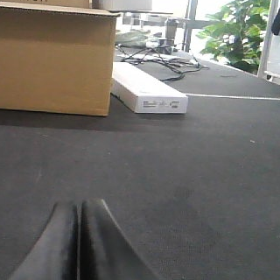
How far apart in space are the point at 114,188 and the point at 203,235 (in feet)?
0.498

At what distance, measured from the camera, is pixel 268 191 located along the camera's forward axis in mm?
691

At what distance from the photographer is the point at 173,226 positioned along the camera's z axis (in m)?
0.542

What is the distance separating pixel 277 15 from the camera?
5.828 feet

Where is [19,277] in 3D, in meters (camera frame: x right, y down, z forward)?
(-0.022, 0.025, 0.078)

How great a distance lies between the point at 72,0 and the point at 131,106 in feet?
1.003

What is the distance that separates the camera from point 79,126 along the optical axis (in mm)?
910

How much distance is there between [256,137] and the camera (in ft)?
3.232

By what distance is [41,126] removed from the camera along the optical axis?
2.887 ft

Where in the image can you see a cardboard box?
(10, 59)

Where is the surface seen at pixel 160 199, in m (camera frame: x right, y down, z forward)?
(0.028, 0.082, 0.614)

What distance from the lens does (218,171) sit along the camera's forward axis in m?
0.751

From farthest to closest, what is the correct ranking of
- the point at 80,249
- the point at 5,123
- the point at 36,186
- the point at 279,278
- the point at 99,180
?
1. the point at 5,123
2. the point at 99,180
3. the point at 36,186
4. the point at 279,278
5. the point at 80,249

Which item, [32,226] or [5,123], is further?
[5,123]

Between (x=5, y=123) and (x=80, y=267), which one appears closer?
(x=80, y=267)

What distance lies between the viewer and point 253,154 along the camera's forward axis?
2.826 feet

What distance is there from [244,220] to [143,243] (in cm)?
15.7

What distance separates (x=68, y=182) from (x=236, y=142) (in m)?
0.430
